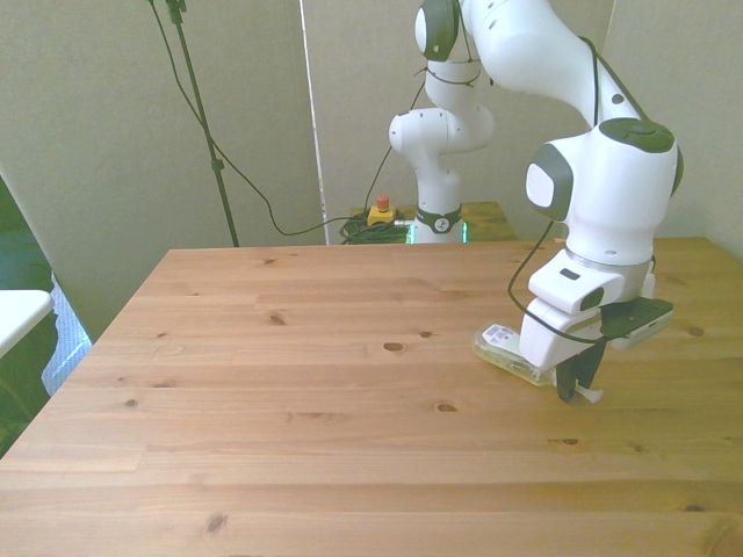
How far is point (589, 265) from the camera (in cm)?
48.0
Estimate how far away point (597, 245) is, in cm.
47.0
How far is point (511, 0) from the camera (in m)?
0.61
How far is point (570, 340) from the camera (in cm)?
51.4
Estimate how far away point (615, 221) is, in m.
0.45
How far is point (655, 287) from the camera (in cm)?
55.9
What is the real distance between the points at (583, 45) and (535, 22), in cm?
7.1
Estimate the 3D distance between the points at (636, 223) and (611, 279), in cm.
6.1
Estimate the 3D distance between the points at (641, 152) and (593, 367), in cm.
28.7
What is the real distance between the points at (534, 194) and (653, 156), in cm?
14.1
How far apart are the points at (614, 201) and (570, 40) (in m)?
0.28
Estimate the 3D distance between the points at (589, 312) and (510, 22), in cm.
39.3
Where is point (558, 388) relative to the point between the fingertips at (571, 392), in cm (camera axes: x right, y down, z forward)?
-2.1, -0.9, -1.0
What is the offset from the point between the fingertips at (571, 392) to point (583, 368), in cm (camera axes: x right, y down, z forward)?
0.9, -3.6, -1.5
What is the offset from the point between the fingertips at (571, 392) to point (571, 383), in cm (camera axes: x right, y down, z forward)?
-1.5, -2.1, -3.5
